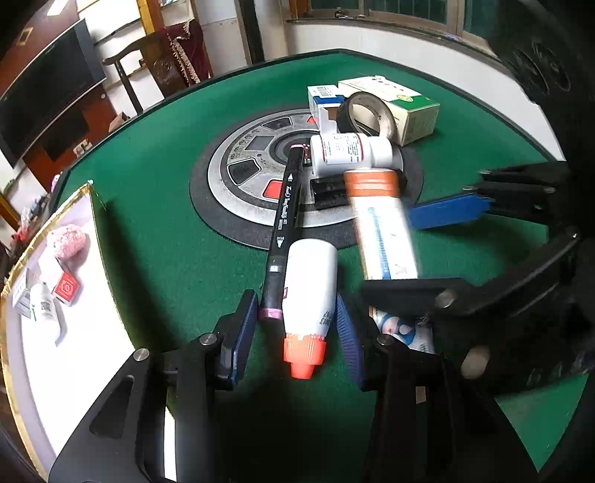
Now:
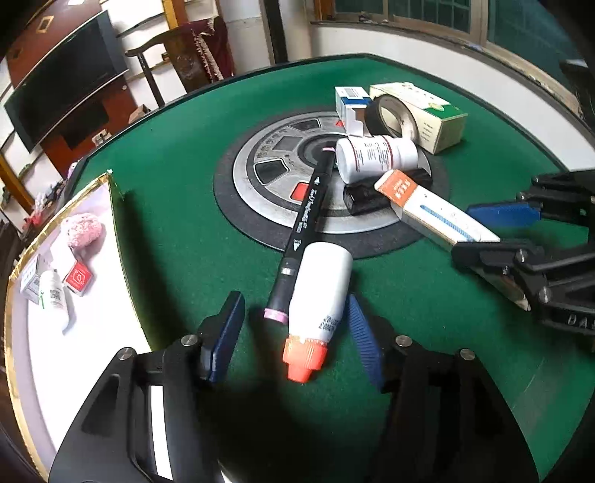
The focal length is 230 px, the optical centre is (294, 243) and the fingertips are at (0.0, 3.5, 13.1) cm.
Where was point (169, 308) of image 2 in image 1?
[152, 312]
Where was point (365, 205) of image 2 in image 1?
[329, 200]
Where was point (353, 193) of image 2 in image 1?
[315, 187]
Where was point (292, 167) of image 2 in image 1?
[264, 166]
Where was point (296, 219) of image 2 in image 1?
[276, 216]
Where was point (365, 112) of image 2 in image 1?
[338, 110]
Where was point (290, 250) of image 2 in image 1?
[275, 247]
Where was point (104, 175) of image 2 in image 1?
[85, 186]
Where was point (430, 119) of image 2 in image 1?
[397, 111]
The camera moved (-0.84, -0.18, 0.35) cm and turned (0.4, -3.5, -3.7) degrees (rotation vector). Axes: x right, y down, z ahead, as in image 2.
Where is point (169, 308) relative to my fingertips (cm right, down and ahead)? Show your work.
Match in image 1: (152, 312)
Lens distortion: too large to triangulate
Depth ≈ 13.6 cm
Right of the camera ≈ -8.6 cm
Down from the camera ≈ 4.5 cm
From the fingertips = (right, down, depth) - fingertips = (-8.6, 4.5, 13.6) - (0.0, 3.5, 13.1) = (-8.6, 1.0, 0.5) cm
Between the fingers? no
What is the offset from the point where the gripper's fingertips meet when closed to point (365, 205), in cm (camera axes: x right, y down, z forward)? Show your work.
Match in image 1: (329, 200)
Lens distortion: too large to triangulate
Depth ≈ 15.4 cm
Right of the camera ≈ 5.0 cm
Down from the camera ≈ -2.6 cm
From the fingertips = (right, down, depth) - fingertips = (5.0, -2.6, 15.4) - (0.0, 3.5, 13.1) = (5.0, -6.1, 2.3) cm
Between the fingers? no
